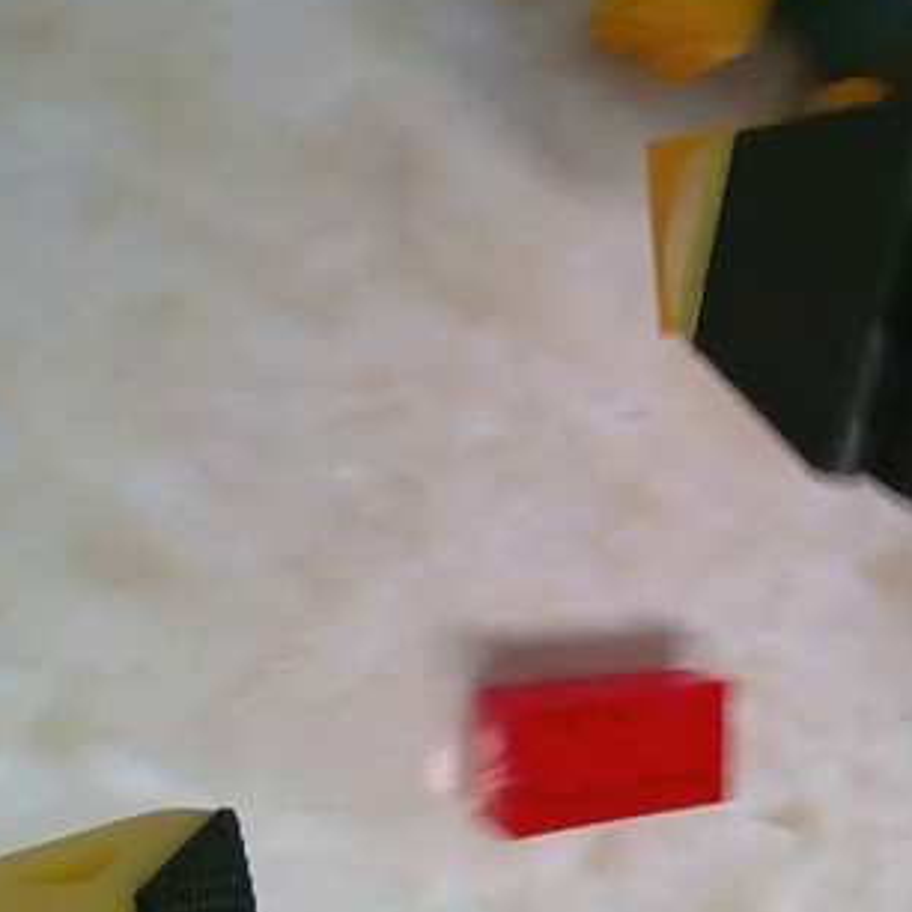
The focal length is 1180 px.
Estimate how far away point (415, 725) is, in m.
0.283
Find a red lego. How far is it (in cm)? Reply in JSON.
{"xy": [600, 749], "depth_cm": 28.3}
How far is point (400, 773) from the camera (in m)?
0.282
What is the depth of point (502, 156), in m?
0.291
